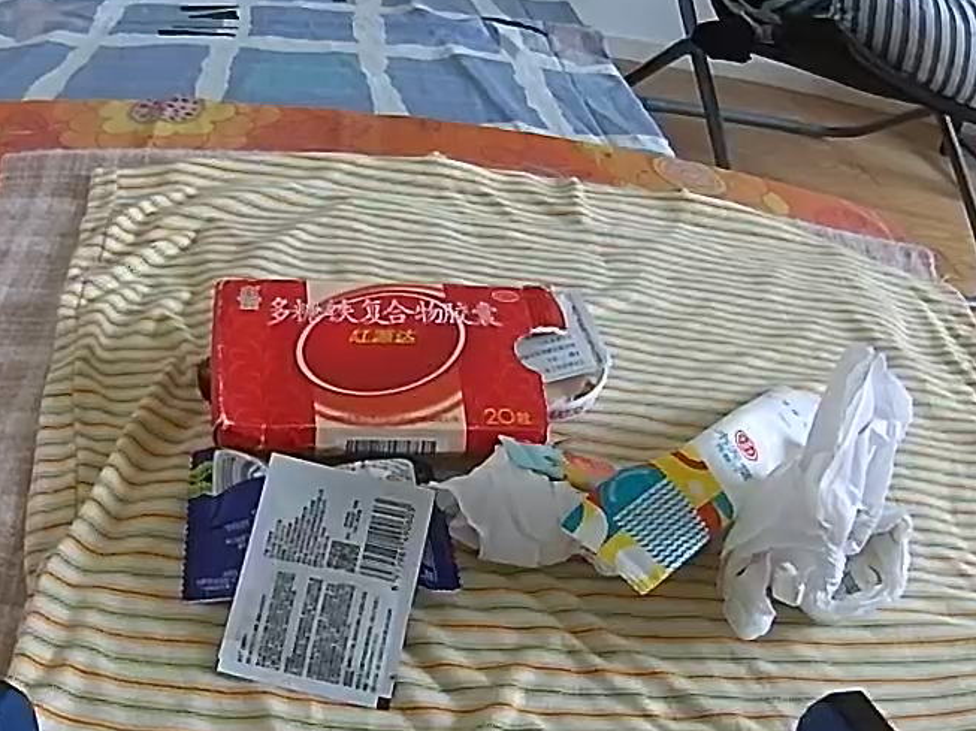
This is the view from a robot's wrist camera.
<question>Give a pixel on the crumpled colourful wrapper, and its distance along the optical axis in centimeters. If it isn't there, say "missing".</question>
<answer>column 644, row 507, 32.0 cm</answer>
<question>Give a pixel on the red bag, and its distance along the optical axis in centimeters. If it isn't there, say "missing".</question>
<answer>missing</answer>
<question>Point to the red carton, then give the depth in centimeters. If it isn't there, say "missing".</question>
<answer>column 383, row 380, 36.7 cm</answer>
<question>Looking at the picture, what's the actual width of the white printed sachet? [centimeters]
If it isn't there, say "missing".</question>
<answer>5.9</answer>
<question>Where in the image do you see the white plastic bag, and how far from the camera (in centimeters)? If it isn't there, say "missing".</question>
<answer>column 816, row 507, 30.2 cm</answer>
